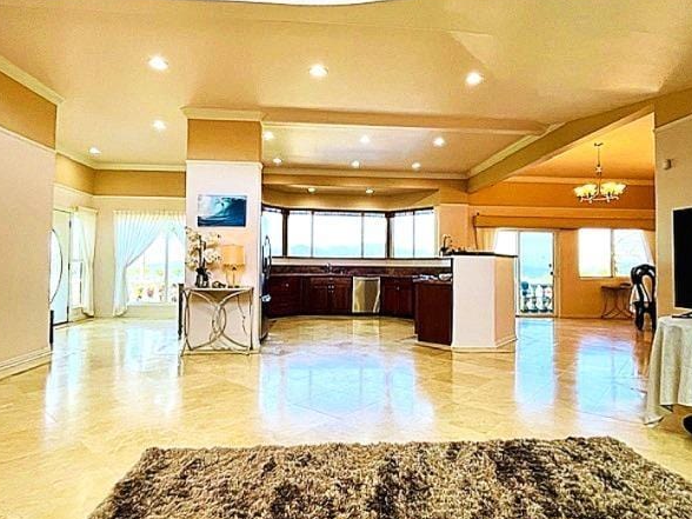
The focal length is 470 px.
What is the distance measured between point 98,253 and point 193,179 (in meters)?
4.55

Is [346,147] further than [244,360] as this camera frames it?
Yes

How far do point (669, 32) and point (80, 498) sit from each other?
4.64m

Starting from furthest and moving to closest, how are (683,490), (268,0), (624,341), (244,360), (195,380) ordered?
1. (624,341)
2. (244,360)
3. (195,380)
4. (268,0)
5. (683,490)

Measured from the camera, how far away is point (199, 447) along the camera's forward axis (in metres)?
2.74

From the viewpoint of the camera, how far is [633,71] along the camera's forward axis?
13.3 ft

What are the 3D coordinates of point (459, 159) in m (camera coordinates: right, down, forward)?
(2.03, -1.79, 8.28)

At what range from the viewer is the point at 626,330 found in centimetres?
820

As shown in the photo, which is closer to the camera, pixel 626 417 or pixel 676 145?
pixel 626 417

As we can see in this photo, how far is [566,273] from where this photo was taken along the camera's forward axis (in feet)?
32.9

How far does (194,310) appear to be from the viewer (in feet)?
18.5

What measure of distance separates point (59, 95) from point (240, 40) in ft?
9.05

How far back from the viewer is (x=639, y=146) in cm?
708

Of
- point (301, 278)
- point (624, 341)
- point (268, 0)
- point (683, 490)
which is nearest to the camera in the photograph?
point (683, 490)

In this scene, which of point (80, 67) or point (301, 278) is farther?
point (301, 278)

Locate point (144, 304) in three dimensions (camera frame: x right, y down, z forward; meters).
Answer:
(-4.01, 0.89, 9.26)

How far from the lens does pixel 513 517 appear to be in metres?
1.98

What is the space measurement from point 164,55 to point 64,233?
5506 millimetres

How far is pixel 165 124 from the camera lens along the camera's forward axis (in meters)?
6.38

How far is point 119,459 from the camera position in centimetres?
261

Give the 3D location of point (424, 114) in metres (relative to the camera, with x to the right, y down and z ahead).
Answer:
(0.97, -1.80, 5.74)

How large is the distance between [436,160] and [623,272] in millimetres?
5199

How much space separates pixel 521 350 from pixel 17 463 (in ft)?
17.7
